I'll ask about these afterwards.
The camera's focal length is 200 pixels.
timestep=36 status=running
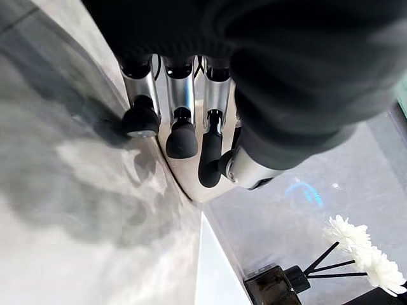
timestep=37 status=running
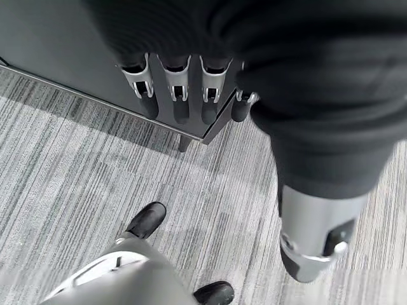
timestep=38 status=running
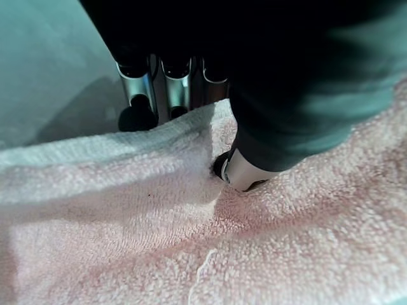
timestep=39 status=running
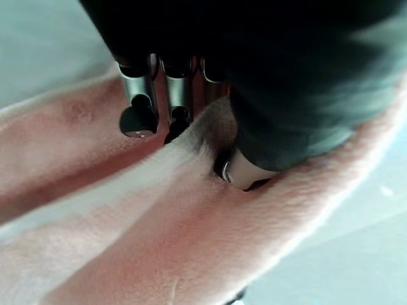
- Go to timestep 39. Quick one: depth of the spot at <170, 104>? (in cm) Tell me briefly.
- Depth: 13.5 cm.
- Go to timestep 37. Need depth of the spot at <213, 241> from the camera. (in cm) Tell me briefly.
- Depth: 61.3 cm.
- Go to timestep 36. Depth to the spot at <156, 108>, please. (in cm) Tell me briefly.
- Roughly 12.0 cm.
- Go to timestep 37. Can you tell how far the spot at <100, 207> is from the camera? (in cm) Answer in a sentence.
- Its depth is about 56.3 cm.
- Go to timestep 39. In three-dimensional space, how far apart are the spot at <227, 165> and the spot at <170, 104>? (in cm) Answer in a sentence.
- I'd say 6.1 cm.
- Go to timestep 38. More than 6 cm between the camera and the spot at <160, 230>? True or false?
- True.
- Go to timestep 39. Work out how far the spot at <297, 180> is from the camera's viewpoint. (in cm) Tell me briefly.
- Estimated at 9.4 cm.
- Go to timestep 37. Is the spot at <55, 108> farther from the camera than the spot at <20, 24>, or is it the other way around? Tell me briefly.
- Looks like the spot at <55, 108>.
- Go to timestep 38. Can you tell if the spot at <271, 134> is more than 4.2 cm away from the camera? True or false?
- True.
